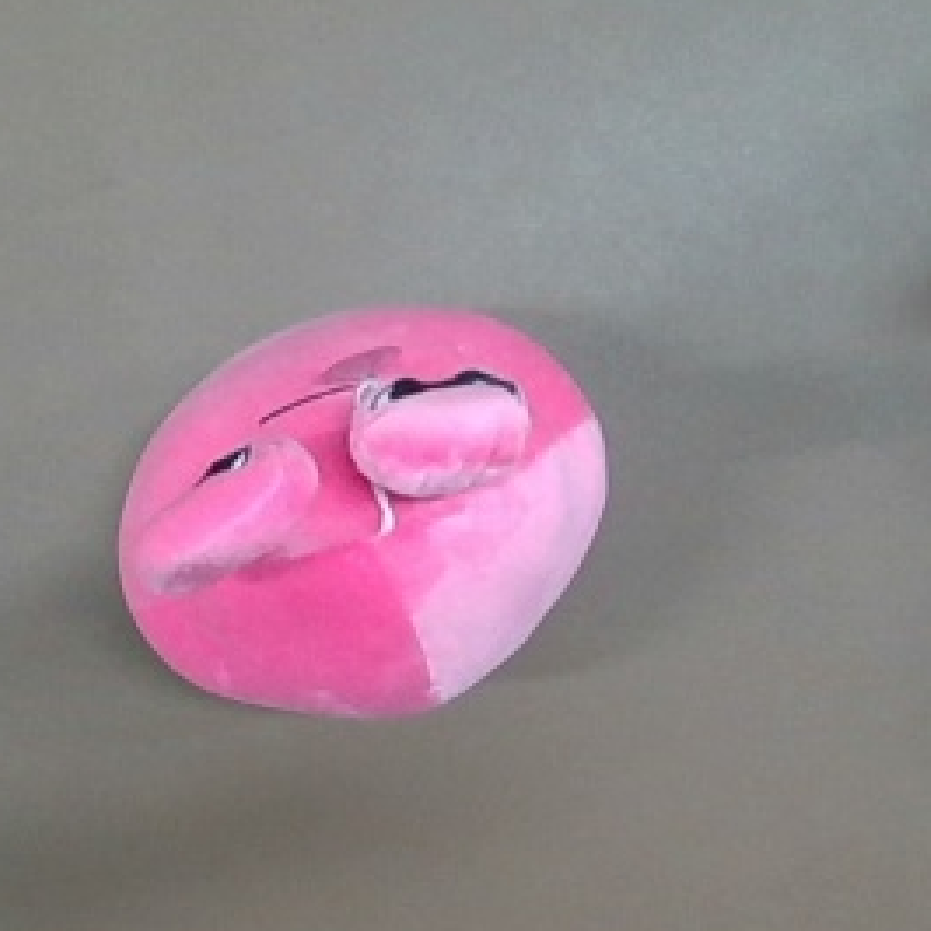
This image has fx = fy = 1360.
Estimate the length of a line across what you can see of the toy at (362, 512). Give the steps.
Physical size ≈ 14.4 cm
Edge pixels: (362, 313), (362, 715)
Apparent size = 715 − 313 = 402 px
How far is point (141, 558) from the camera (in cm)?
40.2
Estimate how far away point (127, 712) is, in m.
0.603
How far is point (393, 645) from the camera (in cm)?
46.3
